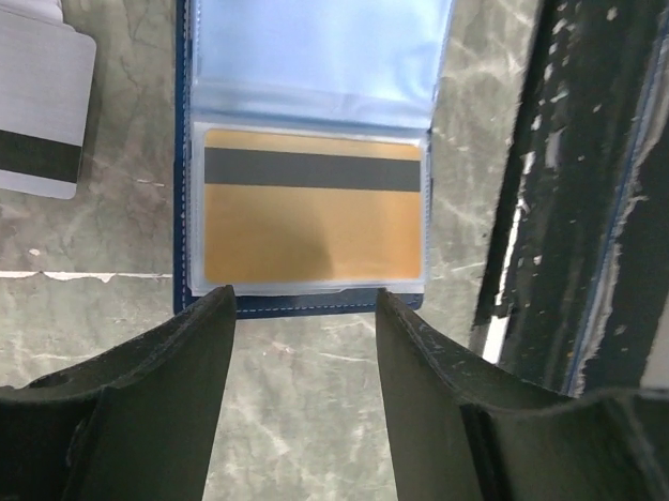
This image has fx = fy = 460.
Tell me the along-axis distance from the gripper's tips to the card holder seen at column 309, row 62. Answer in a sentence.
The axial distance from the jaws to the card holder seen at column 309, row 62 is 7.5 cm.
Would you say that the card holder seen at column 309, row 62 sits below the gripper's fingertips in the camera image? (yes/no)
No.
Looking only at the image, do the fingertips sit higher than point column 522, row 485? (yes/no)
Yes.
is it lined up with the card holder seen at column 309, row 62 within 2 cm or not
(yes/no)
no
